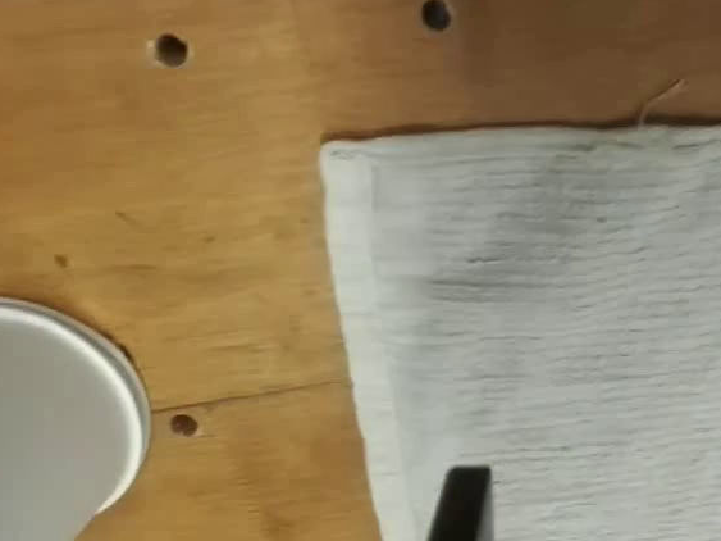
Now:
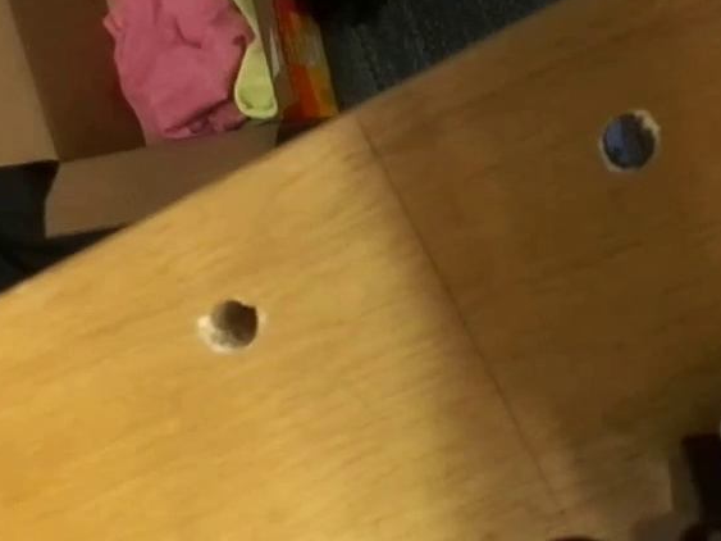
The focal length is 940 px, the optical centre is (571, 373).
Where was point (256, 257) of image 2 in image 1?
[196, 14]
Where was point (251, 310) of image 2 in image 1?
[184, 46]
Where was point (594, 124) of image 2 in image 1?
[418, 0]
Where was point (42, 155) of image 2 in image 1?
out of view
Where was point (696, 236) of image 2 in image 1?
[461, 78]
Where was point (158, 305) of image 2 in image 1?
[121, 25]
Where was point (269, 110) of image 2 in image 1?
out of view
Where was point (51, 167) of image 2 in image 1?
out of view
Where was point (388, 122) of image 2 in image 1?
out of view
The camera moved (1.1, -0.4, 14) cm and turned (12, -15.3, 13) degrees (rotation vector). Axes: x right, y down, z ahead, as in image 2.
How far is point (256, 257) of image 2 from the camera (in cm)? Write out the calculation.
Same point in image 1: (196, 14)
Lens distortion: small
Without the rotation = (196, 14) rotated by (-12, 15.3, -13) degrees = (433, 297)
Disparity in x = 433 − 256 = 177 px
Pixels from centre = 433 − 571 = -138 px
Depth = (focal length × move right − pixels from centre × move ahead) ÷ disparity = (940 × 1.1 − (-138) × 14) ÷ 177 = (1034 − (-1932)) ÷ 177 = 2966 ÷ 177 = 16.8 cm
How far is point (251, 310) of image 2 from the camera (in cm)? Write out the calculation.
Same point in image 1: (184, 46)
Lens distortion: small
Without the rotation = (184, 46) rotated by (-12, 15.3, -13) degrees = (428, 326)
Disparity in x = 428 − 251 = 177 px
Pixels from centre = 428 − 571 = -143 px
Depth = (focal length × move right − pixels from centre × move ahead) ÷ disparity = (940 × 1.1 − (-143) × 14) ÷ 177 = (1034 − (-2002)) ÷ 177 = 3036 ÷ 177 = 17.2 cm
